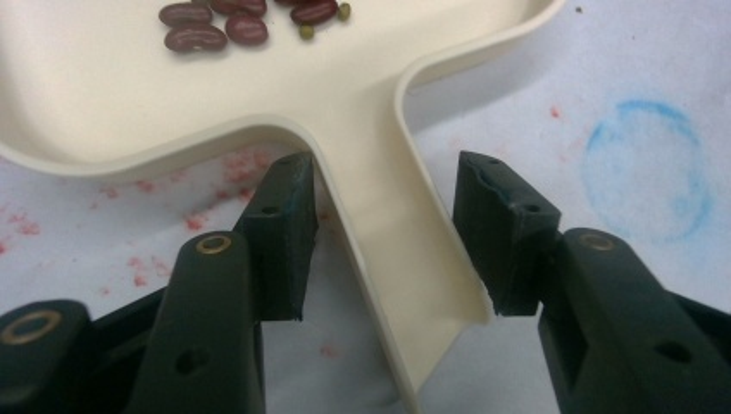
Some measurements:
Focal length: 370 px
From the lens, the point at (x=243, y=242) is about 2.9 inches away.
The z-distance from the camera to the point at (x=326, y=145) is 4.5 inches.
From the viewpoint of this photo, the point at (x=126, y=211) is 4.2 inches away.
Seen from the camera, the point at (x=681, y=149) lies at a depth of 4.9 inches.
